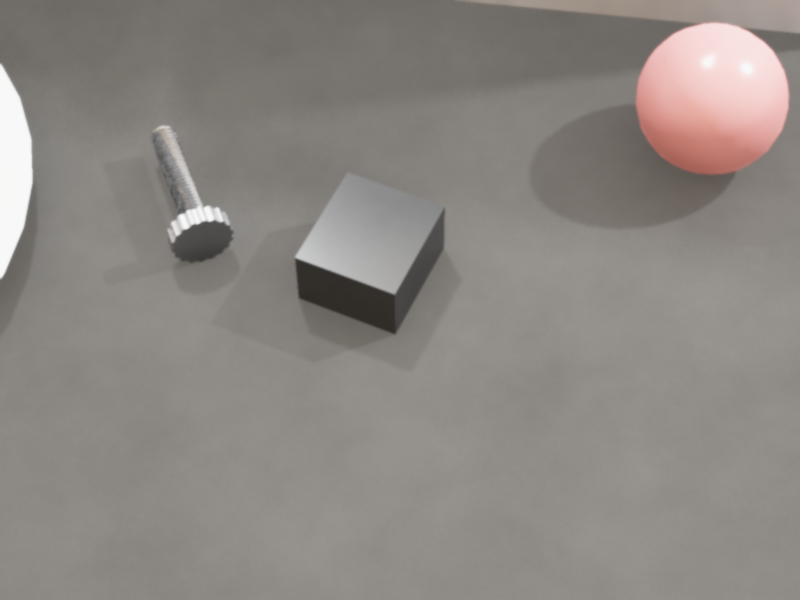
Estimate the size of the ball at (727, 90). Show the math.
True span ≈ 5.5 cm
Edge pixels: (644, 132), (779, 65)
Span in the image = √((779 - 644)² + (132 - 65)²) = 151 px
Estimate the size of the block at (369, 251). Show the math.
True span ≈ 5.0 cm
Edge pixels: (346, 315), (393, 188)
Span in the image = √((393 - 346)² + (315 - 188)²) = 135 px
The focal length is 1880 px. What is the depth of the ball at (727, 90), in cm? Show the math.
Depth = focal length × true span / span in the image = 1880 × 5.5 / 151 = 68.5 cm
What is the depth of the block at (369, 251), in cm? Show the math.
Depth = focal length × true span / span in the image = 1880 × 5.0 / 135 = 69.6 cm
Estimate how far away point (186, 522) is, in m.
0.638
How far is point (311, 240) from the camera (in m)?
0.677
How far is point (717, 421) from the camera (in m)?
0.660
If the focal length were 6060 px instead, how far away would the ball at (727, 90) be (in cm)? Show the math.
Depth = focal length × true span / span in the image = 6060 × 5.5 / 151 = 220.7 cm
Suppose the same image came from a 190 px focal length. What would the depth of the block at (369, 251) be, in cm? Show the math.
Depth = focal length × true span / span in the image = 190 × 5.0 / 135 = 7.0 cm
